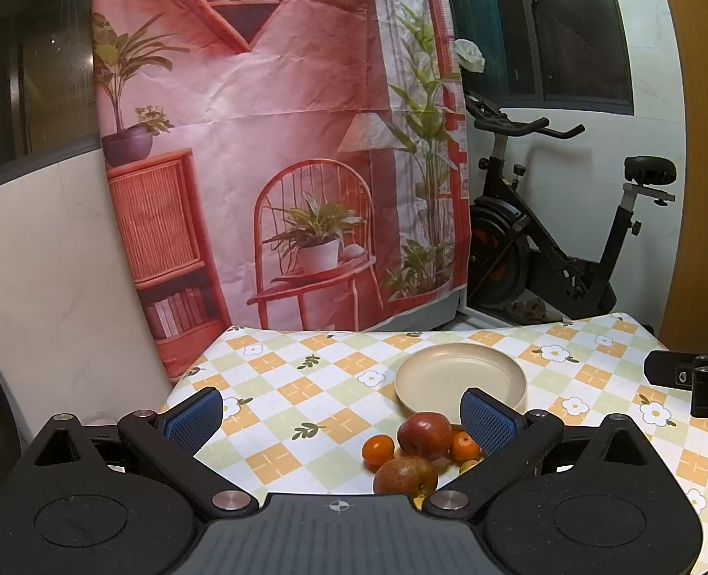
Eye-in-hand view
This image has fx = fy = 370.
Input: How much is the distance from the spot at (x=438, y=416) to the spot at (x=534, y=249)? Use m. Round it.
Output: A straight line from the spot at (x=438, y=416) to the spot at (x=534, y=249) would be 1.23 m long.
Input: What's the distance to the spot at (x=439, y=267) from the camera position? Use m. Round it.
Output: In this image, the depth of the spot at (x=439, y=267) is roughly 1.45 m.
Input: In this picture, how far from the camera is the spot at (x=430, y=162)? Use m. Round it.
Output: In this image, the depth of the spot at (x=430, y=162) is roughly 1.29 m.
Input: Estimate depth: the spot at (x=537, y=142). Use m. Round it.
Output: From the viewpoint of this photo, the spot at (x=537, y=142) is 1.47 m away.
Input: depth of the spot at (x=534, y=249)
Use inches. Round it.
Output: Along the camera's viewing axis, the spot at (x=534, y=249) is 55 in out.
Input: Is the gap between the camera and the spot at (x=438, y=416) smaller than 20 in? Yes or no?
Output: yes
